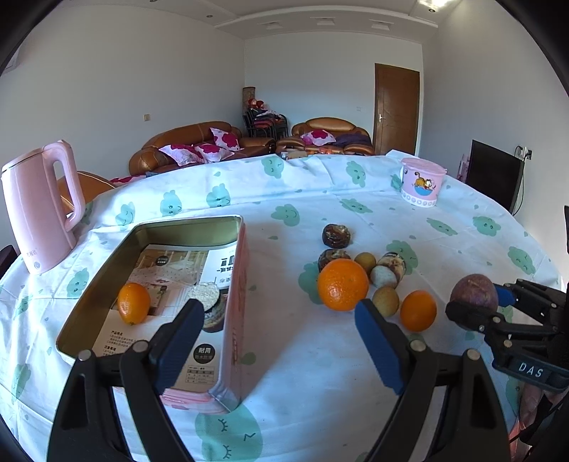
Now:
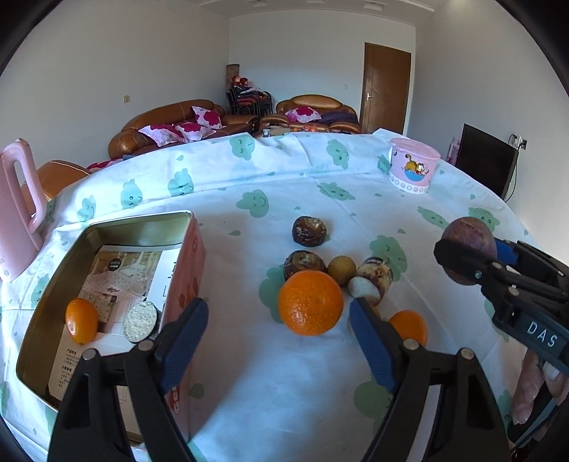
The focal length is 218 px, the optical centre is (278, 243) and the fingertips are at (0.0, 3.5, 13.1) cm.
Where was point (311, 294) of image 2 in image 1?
[345, 274]
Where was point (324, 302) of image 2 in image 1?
[355, 281]
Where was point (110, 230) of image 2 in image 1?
[158, 230]
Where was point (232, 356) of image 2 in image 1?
[279, 330]
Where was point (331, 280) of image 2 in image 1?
[359, 265]
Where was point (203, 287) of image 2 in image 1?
[250, 278]
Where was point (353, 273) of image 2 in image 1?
[374, 264]
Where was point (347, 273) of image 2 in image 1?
[370, 264]
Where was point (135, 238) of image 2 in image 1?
[183, 239]
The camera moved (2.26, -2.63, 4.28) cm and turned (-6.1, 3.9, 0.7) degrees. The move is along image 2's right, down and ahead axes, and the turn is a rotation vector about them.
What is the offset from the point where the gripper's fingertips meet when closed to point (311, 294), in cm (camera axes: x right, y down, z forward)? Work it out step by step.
Match in image 1: (345, 274)
Lens distortion: small
Without the rotation = (345, 274) rotated by (6.1, -3.9, -0.7) degrees = (329, 250)
Shift in y = 250 - 294 = -44 px
Pixels from centre = 250 - 243 = 7 px
Depth = (focal length * move down - pixels from centre * move ahead) / shift = (218 * (-2.63) - 7 * 4.28) / (-44) = (-573.34 - 29.96) / (-44) = -603.3 / (-44) = 13.7 cm
Right of the camera ≈ 2.2 cm
Down from the camera ≈ 3.3 cm
From the fingertips = (right, down, depth) - fingertips = (2.2, 3.3, 13.7) - (0.0, 3.5, 13.1) = (2.2, -0.2, 0.6) cm
Would the fingertips close on that exact spot? maybe
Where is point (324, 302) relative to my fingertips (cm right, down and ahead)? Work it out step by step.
Match in image 1: (355, 281)
Lens distortion: small
Without the rotation = (355, 281) rotated by (6.1, -3.9, -0.7) degrees = (338, 256)
Shift in y = 256 - 302 = -46 px
Pixels from centre = 256 - 243 = 13 px
Depth = (focal length * move down - pixels from centre * move ahead) / shift = (218 * (-2.63) - 13 * 4.28) / (-46) = (-573.34 - 55.64) / (-46) = -628.98 / (-46) = 13.7 cm
Right of the camera ≈ 3.0 cm
Down from the camera ≈ 3.9 cm
From the fingertips = (right, down, depth) - fingertips = (3.0, 3.9, 13.7) - (0.0, 3.5, 13.1) = (3.0, 0.4, 0.6) cm
Would the fingertips close on that exact spot? maybe
